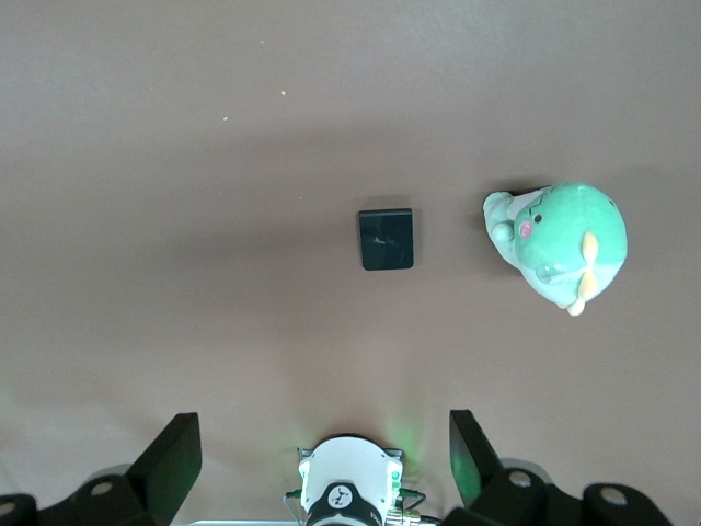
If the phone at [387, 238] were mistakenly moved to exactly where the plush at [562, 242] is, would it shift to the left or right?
right
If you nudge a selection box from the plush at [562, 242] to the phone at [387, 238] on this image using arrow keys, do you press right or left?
left
